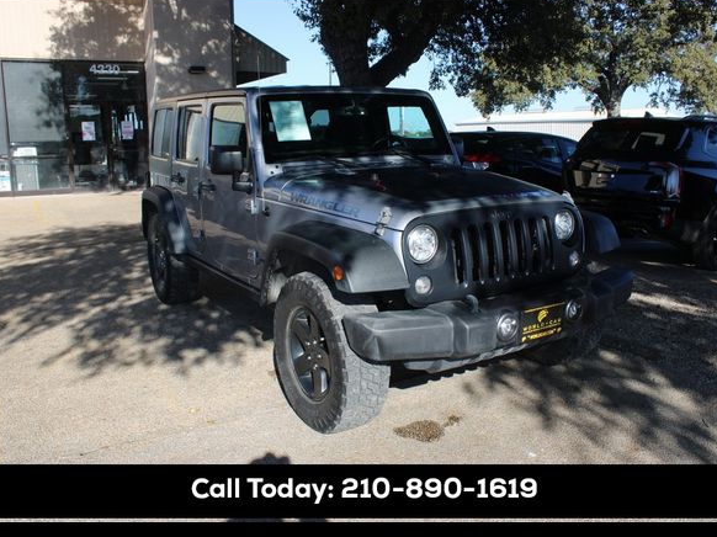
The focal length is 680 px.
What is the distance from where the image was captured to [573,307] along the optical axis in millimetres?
3797

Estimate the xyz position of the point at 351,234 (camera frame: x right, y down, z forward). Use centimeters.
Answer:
(-4, -18, 368)

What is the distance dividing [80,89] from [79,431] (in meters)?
14.0

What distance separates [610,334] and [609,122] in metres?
3.70

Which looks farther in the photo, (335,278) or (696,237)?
(696,237)

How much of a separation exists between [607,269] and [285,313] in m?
2.14

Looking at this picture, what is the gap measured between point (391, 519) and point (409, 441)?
649 mm

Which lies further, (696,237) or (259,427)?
(696,237)

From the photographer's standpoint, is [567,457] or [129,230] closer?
[567,457]

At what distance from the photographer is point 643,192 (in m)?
7.43

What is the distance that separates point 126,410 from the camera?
4.18 meters

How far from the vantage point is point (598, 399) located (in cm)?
424

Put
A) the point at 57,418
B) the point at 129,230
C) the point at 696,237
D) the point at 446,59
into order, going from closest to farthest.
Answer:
the point at 57,418 < the point at 696,237 < the point at 129,230 < the point at 446,59

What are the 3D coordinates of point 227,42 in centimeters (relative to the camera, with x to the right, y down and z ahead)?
(-301, -518, 1549)

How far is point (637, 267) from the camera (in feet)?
26.3

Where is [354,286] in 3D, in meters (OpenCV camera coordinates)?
(-0.02, 0.09, 3.31)

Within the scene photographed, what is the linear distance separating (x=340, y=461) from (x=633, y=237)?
547cm

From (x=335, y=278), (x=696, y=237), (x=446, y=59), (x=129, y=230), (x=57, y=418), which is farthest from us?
(x=446, y=59)

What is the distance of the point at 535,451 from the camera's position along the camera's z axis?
359cm

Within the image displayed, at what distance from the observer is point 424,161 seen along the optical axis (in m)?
4.94

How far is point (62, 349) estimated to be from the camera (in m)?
5.31

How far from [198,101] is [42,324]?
2412 mm

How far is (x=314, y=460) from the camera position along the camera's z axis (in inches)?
138
